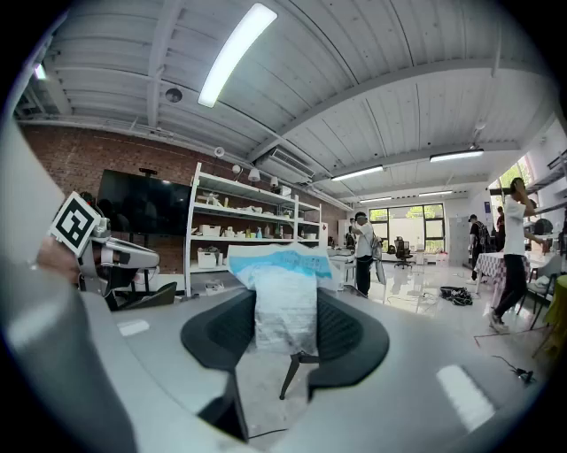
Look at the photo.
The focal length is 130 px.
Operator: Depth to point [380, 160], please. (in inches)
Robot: Roughly 97.4 inches.
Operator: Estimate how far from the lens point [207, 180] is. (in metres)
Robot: Looks like 1.736 metres.
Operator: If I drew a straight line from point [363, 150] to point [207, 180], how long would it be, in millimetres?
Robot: About 2974 millimetres apart.
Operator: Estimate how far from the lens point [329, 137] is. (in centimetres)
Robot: Roughly 214.2 centimetres from the viewpoint.
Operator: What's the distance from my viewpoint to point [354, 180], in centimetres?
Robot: Its depth is about 377.3 centimetres.
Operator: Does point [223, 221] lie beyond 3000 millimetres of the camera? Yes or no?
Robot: no
